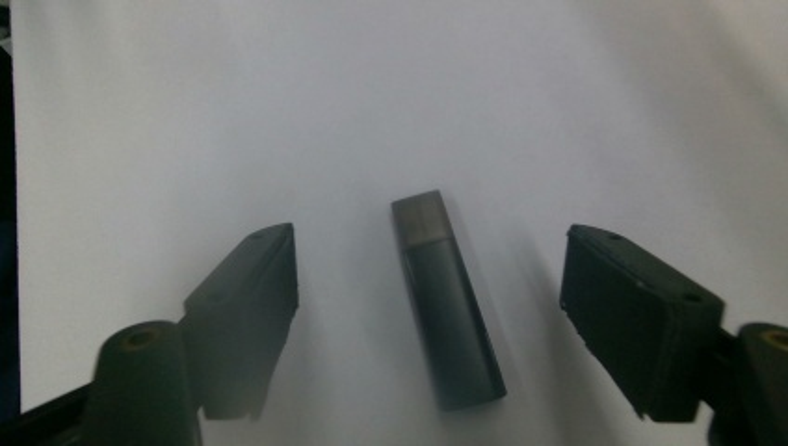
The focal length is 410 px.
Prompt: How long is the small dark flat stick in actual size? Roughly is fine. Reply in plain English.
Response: The estimate for the length of the small dark flat stick is 6 cm.

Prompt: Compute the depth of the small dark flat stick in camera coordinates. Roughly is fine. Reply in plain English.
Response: The distance from the camera to the small dark flat stick is 12 cm.

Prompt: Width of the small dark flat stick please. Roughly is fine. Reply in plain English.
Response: The physical width of the small dark flat stick comes out to 2 cm.

